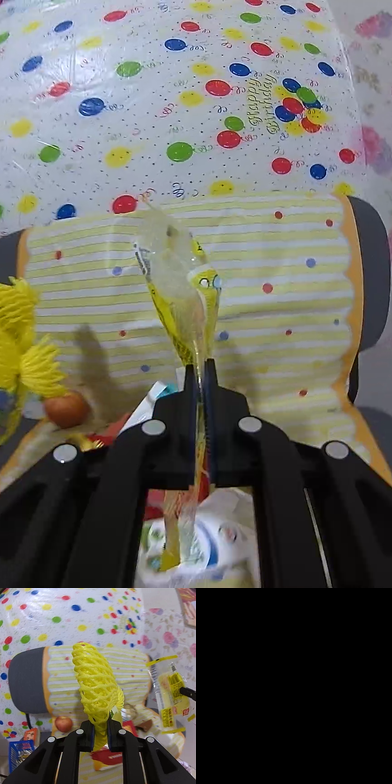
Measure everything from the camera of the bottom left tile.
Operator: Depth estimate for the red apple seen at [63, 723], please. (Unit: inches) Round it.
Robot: 13
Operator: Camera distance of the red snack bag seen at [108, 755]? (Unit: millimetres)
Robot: 233
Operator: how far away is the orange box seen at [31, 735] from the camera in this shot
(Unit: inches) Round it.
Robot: 10
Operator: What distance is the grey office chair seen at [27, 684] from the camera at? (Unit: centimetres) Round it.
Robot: 29
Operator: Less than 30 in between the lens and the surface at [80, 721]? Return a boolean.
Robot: true
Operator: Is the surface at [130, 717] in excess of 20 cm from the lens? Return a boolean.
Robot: true
